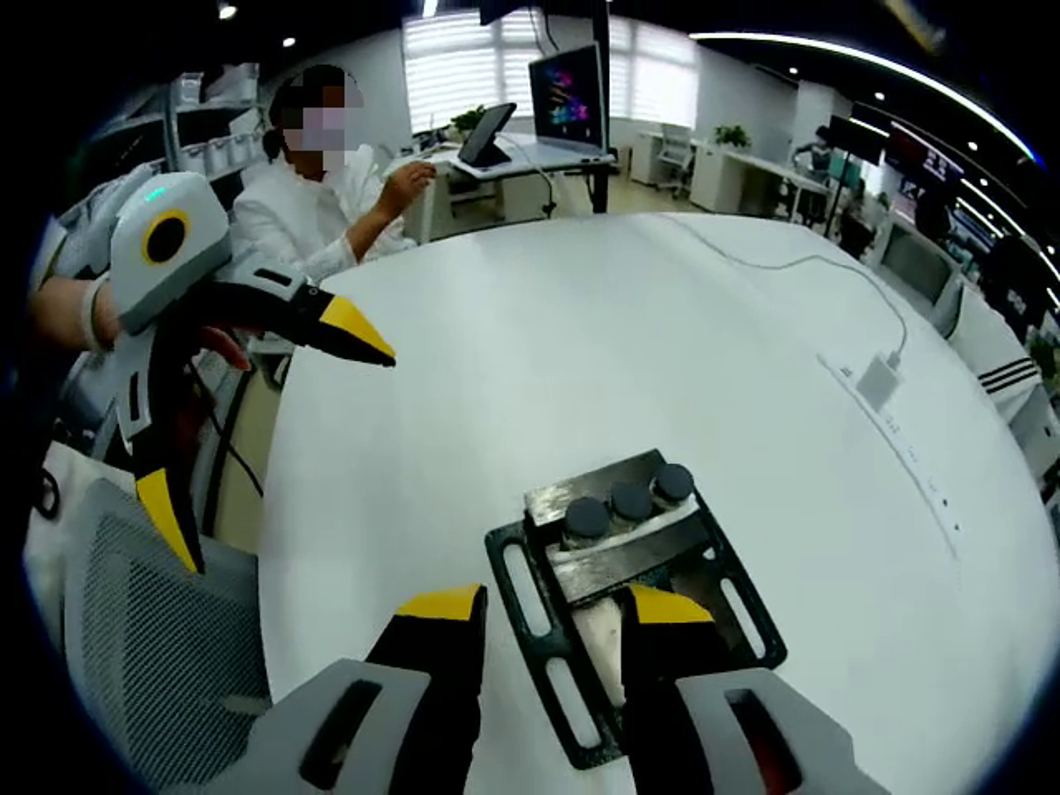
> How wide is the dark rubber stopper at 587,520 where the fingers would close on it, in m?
About 0.018m
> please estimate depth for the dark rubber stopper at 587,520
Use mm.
About 143mm
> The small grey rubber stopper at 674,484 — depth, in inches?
About 6.0in
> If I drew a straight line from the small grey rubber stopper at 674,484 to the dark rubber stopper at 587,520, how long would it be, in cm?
About 4.5cm
